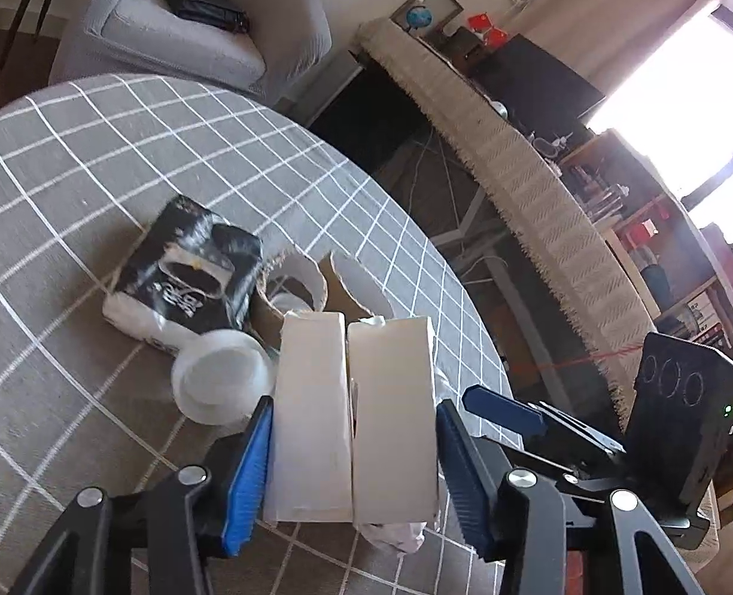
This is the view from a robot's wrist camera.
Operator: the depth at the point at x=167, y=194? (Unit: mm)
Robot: 181 millimeters
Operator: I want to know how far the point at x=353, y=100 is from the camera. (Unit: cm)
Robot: 137.5 centimeters
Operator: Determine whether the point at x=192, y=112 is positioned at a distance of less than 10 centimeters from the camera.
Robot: nope
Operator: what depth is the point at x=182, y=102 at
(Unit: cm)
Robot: 23.5 centimeters
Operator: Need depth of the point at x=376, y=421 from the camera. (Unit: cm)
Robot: 10.7 centimeters
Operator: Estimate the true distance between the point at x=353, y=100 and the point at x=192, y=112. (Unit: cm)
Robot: 132.7 centimeters
